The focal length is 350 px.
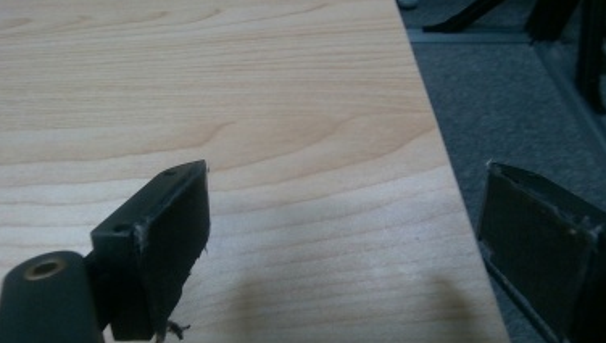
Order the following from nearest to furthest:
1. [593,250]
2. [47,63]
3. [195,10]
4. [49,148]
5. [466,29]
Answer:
[593,250], [49,148], [47,63], [195,10], [466,29]

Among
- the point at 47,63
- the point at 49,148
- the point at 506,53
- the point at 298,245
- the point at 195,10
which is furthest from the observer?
the point at 506,53

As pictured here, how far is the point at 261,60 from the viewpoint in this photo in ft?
0.601

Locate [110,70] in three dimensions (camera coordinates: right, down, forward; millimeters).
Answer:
(-101, -53, 183)

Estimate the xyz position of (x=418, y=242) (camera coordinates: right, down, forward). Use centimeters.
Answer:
(4.0, 2.5, 12.2)

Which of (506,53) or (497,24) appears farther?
(497,24)

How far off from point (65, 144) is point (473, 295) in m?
0.172

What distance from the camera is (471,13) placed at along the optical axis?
1.079 metres

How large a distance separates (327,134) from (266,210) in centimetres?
4.4

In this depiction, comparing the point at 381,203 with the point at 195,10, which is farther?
the point at 195,10

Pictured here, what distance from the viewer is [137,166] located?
0.476ft

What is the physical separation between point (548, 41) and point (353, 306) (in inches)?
53.40

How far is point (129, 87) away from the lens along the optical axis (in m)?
0.174

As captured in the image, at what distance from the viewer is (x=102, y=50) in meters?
0.194

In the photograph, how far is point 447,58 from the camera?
108.8 centimetres

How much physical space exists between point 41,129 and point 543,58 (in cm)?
130.0

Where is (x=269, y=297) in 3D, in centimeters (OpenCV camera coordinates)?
(-1.1, 4.0, 11.3)

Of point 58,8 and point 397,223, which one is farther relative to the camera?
point 58,8

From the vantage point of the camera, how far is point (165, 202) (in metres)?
0.074

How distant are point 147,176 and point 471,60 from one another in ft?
3.816

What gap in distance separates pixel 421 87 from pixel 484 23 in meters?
1.257

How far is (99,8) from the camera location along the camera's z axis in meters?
0.221

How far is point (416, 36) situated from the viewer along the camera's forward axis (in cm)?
116.9
